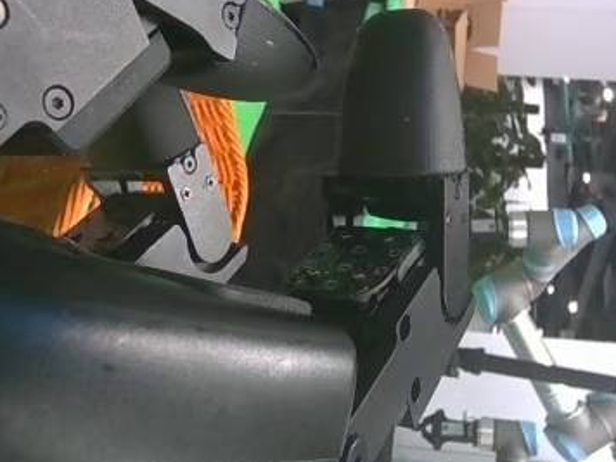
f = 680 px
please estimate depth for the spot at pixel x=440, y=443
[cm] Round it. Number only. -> 141
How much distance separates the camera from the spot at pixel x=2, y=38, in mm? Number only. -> 91
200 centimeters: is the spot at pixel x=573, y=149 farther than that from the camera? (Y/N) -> Y.
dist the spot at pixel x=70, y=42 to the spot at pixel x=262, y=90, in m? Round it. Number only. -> 0.06
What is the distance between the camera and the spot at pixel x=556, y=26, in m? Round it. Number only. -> 2.46
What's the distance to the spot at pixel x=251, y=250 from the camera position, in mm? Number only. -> 1060
